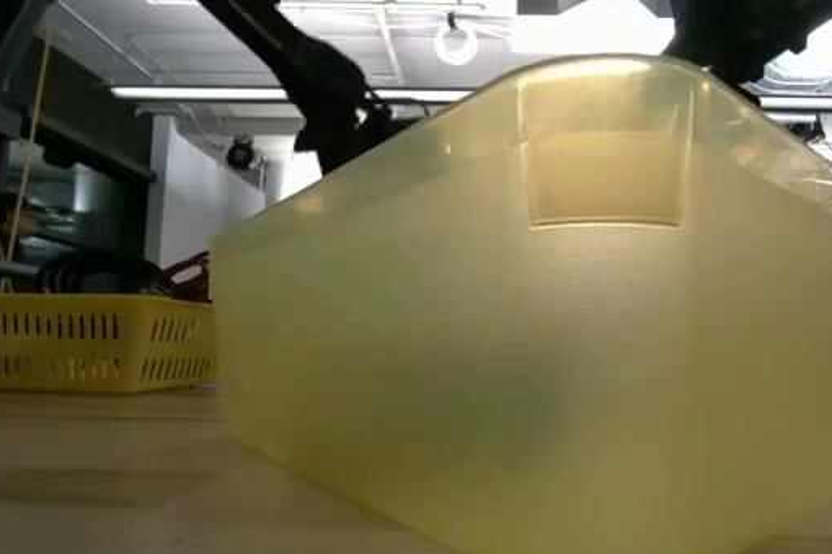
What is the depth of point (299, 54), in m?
0.507
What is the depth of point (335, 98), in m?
0.516
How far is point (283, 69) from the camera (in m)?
0.515
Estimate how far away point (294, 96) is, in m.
0.541
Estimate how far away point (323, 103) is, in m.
0.512
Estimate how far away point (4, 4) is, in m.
0.410
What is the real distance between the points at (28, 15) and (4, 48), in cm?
3.7
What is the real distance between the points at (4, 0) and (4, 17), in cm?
1.3
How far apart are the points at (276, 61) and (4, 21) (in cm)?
20.1
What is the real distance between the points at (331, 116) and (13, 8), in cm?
24.9
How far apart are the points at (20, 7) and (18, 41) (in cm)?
2.8
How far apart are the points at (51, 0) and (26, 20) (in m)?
0.036
